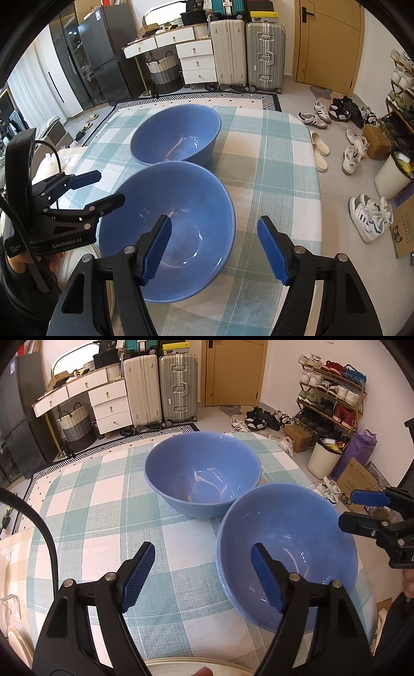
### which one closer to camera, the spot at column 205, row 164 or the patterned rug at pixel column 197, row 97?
spot at column 205, row 164

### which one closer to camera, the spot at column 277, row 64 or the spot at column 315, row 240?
spot at column 315, row 240

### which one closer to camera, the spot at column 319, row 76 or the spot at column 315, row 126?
spot at column 315, row 126

